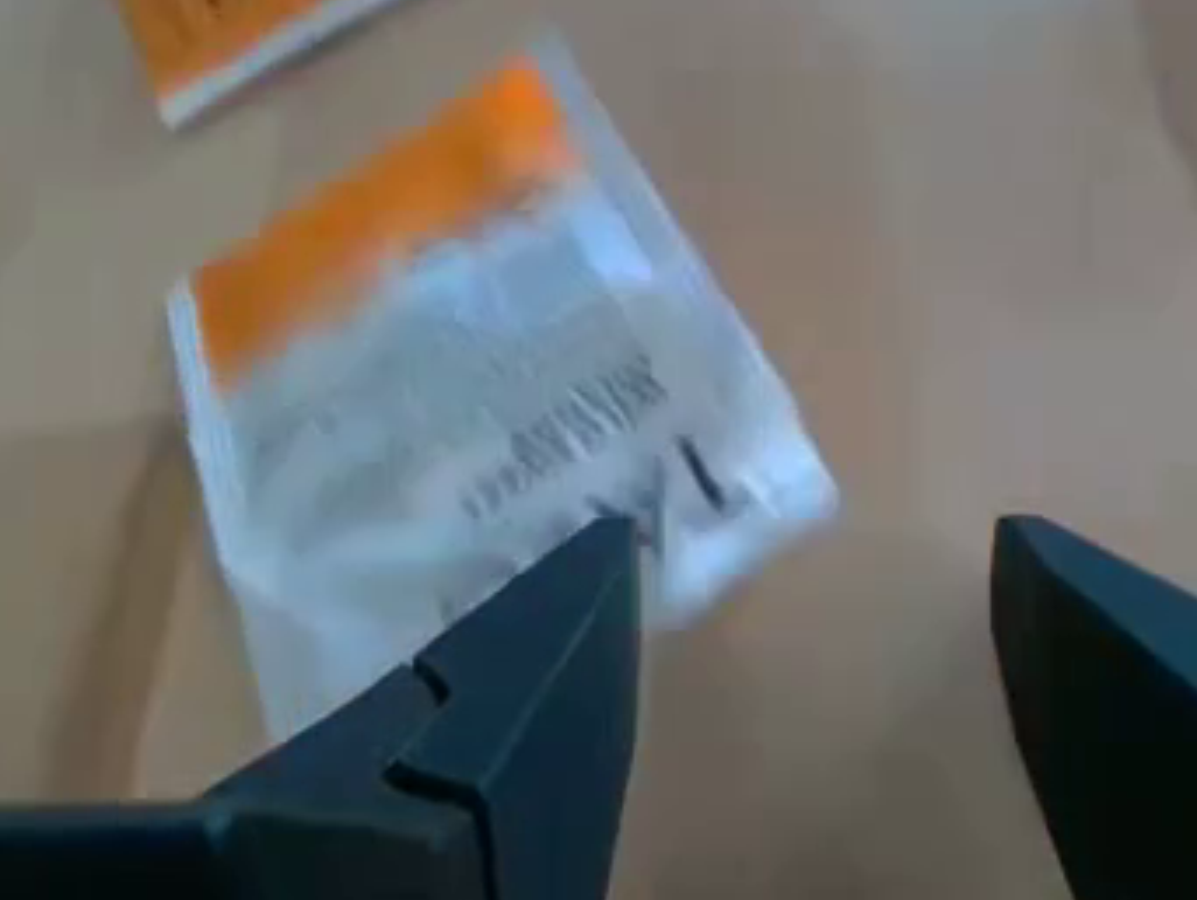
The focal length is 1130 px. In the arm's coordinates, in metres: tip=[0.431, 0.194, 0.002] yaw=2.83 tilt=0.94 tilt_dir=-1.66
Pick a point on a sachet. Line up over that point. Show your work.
Sachet: at (470, 379)
Going straight down, the gripper lands at: (844, 582)
Offset right in the image ≈ -0.043 m
Offset up in the image ≈ 0.030 m
Image right, in the arm's axes = (cos(yaw), sin(yaw)) = (cos(2.83), sin(2.83)) = (-0.952, 0.307)
Image up, in the arm's axes = (-sin(yaw), cos(yaw)) = (-0.307, -0.952)
Move = offset right * image right + offset up * image up = -0.043 * (-0.952, 0.307) + 0.030 * (-0.307, -0.952) = (0.032, -0.042) m
Goal = tip + move = (0.431, 0.194) + (0.032, -0.042) = (0.463, 0.152) m
Distance to move = sqrt(0.032^2 + (-0.042)^2) = 0.053 m
Lined up to begin with (within 0.02 m)? 0.053 >= 0.02, so no
